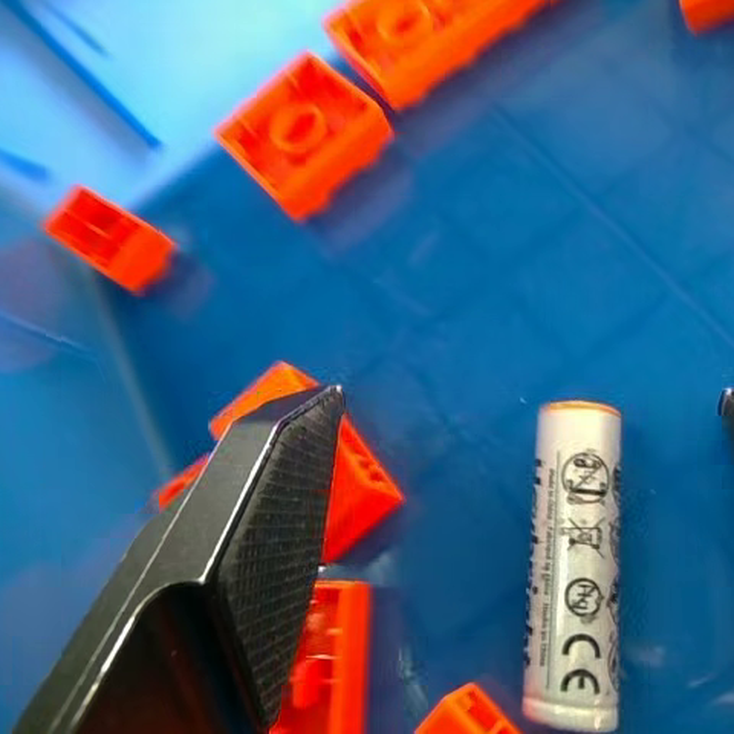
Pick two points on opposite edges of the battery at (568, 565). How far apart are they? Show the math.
Actual size ≈ 1.3 cm
Edge pixels: (529, 565), (618, 566)
Size in the image = √((618 − 529)² + (566 − 565)²) = 89 px
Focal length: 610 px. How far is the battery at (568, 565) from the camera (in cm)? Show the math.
Depth = focal length × actual size / size in the image = 610 × 1.3 / 89 = 8.9 cm
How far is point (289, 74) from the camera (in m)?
0.143
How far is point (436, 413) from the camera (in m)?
0.120
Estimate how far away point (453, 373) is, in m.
0.122
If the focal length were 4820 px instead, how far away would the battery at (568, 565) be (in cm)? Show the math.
Depth = focal length × actual size / size in the image = 4820 × 1.3 / 89 = 70.4 cm
